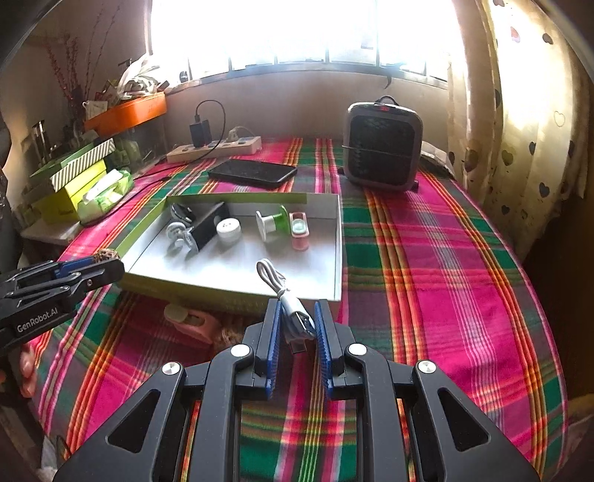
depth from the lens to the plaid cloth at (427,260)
roughly 21.9 centimetres
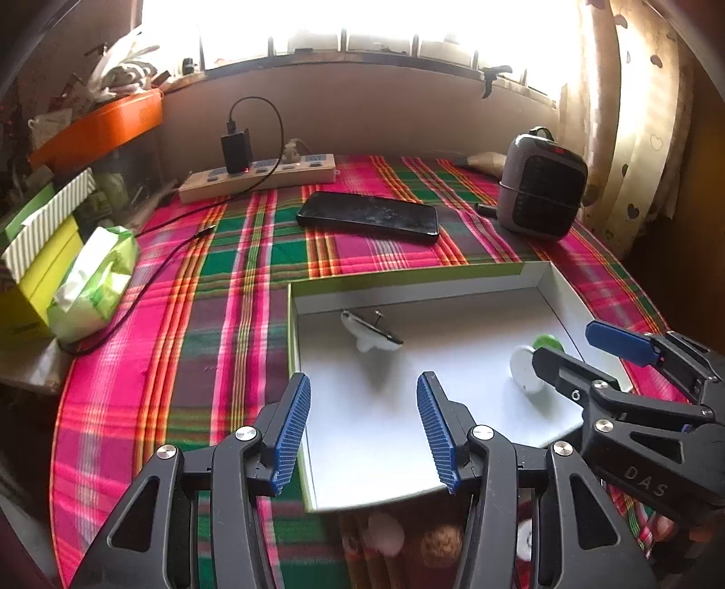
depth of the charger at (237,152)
roughly 34.4 centimetres
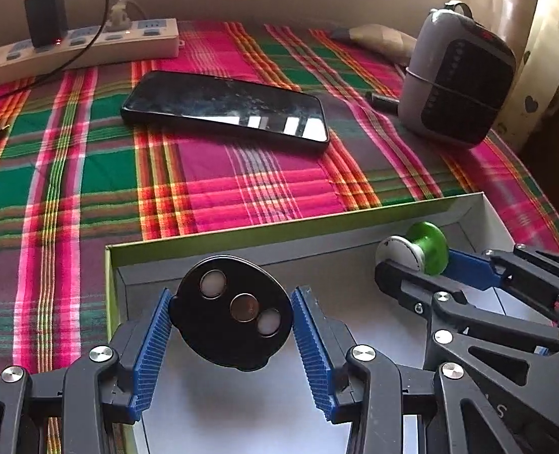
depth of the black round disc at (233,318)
roughly 11.1 centimetres
